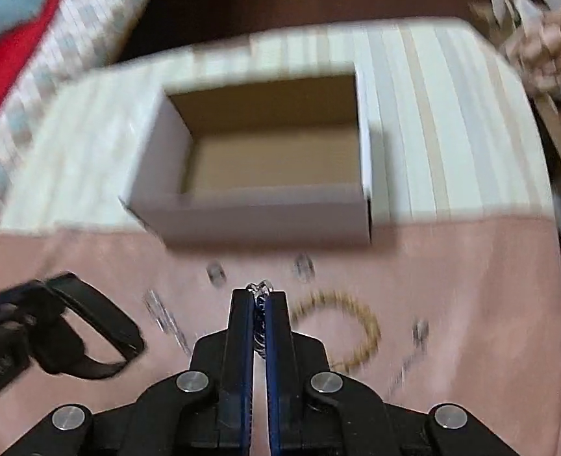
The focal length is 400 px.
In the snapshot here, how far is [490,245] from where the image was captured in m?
0.275

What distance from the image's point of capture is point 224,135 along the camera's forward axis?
0.379 m

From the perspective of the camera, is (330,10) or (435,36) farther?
(330,10)

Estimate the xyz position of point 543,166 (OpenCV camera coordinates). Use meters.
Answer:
(0.240, -0.051, 0.304)

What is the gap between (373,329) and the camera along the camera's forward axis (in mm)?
270

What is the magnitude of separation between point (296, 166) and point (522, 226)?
198 millimetres

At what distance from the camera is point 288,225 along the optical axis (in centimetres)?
29.0

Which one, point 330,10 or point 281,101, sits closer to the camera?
point 281,101

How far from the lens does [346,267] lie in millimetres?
295

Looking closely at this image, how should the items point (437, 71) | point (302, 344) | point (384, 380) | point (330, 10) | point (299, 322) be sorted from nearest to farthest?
point (302, 344) → point (384, 380) → point (299, 322) → point (437, 71) → point (330, 10)

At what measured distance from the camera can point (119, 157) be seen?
399 mm

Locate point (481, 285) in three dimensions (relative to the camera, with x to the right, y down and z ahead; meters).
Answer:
(0.146, 0.043, 0.264)

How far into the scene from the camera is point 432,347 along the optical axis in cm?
25.4

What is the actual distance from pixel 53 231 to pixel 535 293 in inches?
17.57

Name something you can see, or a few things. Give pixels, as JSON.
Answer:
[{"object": "wooden bead bracelet", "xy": [342, 327]}]

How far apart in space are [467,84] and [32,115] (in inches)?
21.85

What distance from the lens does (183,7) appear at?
1.360 metres

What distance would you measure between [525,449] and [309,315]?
19.0 centimetres
